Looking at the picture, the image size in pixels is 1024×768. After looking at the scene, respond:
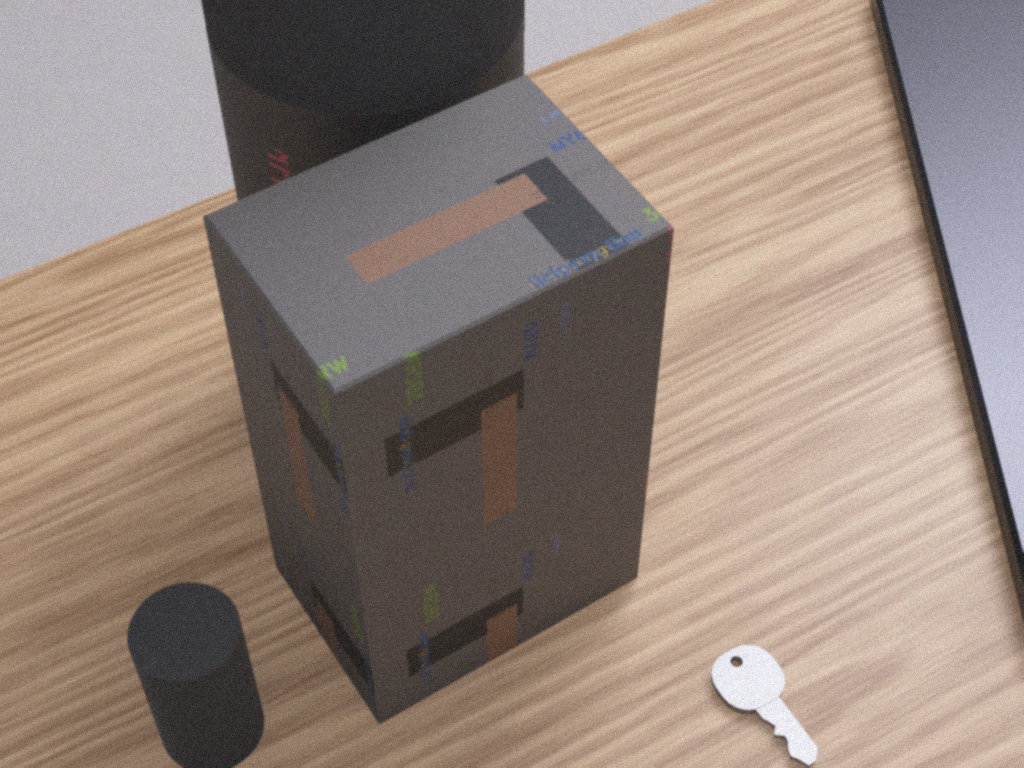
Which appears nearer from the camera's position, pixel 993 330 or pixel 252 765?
pixel 252 765

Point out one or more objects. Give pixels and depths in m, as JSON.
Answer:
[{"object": "key", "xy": [761, 697], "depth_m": 0.510}]

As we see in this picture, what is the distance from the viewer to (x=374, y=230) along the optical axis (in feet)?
1.351

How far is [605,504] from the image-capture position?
492mm

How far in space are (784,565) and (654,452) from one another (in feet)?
0.193

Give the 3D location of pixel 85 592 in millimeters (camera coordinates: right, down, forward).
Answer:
(-134, 65, 537)

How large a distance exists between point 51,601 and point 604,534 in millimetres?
175

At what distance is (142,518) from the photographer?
1.819 feet

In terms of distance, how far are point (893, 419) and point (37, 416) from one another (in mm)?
289

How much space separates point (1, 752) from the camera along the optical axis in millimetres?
504

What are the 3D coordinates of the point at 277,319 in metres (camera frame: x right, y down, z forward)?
(-0.054, -0.015, 0.396)

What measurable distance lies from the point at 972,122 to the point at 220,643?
1.172ft

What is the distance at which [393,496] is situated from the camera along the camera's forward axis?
16.74 inches

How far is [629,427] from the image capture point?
46.9cm

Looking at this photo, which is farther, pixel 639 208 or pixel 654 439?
pixel 654 439

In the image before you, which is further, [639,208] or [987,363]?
[987,363]

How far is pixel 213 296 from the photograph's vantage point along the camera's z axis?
2.011 ft

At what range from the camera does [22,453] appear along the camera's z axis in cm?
57.0
